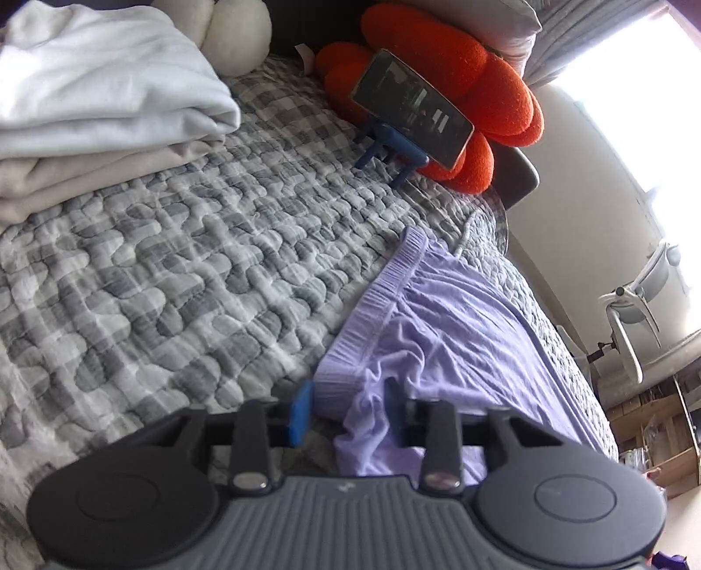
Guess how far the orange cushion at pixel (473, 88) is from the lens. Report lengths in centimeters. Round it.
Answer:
35 centimeters
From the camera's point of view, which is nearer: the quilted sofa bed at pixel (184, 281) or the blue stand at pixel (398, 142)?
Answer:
the quilted sofa bed
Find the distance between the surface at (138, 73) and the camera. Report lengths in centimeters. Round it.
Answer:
11 centimeters
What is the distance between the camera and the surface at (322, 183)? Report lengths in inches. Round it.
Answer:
12 inches
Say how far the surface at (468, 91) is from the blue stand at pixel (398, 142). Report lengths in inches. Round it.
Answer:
7 inches
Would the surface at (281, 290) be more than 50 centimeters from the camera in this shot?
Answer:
no
